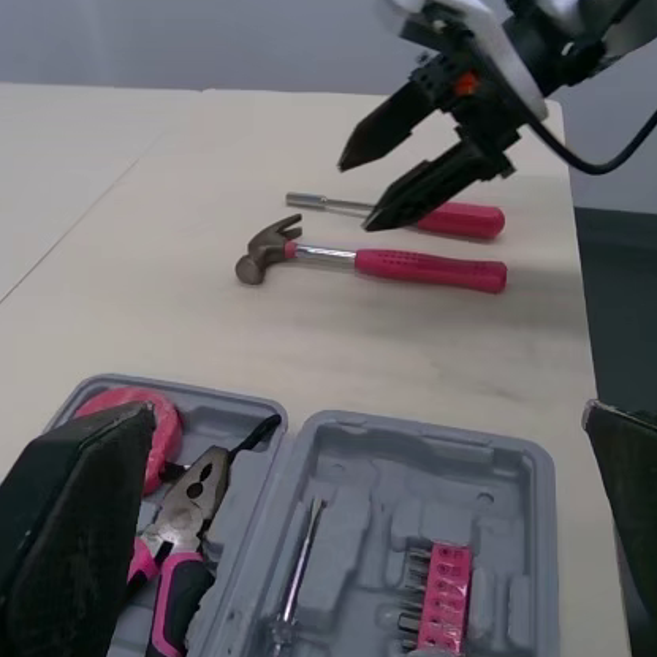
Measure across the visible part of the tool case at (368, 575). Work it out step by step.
Physical span ≈ 13.6 cm
Opposite edges: (217, 575), (556, 575)
Span in pixels = 556 - 217 = 339 px
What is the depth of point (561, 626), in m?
0.246
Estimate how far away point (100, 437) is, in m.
0.077
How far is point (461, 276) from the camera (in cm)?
40.5
